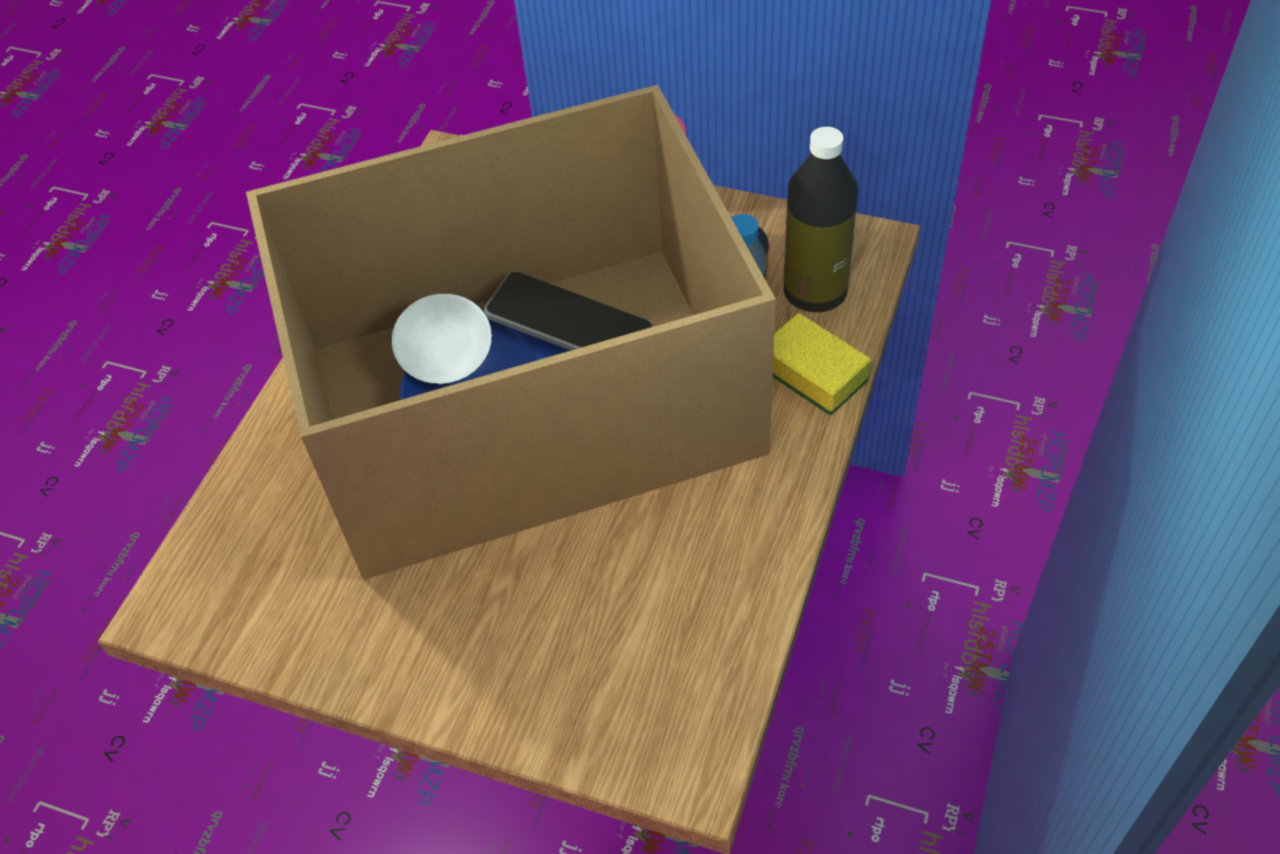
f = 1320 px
Question: Is the sponge at <818, 364> less than 0.82 m from the camera?
a) No b) Yes
Answer: a

Question: Find the depth of point <518, 749>.
a) 0.56 m b) 1.10 m
Answer: b

Question: Work out how far the phone at <558, 313> is from the camera's viewpoint.
a) 4.98 m b) 1.32 m c) 2.56 m d) 0.68 m
Answer: b

Question: Ranking point <49, 500> and point <363, 343> by distance from the camera, which comes out farther?
a) point <49, 500> b) point <363, 343>
Answer: a

Question: Please give distance of the sponge at <818, 364> from the bottle at <820, 226>.
a) 0.35 m b) 0.08 m c) 0.22 m d) 0.13 m
Answer: d

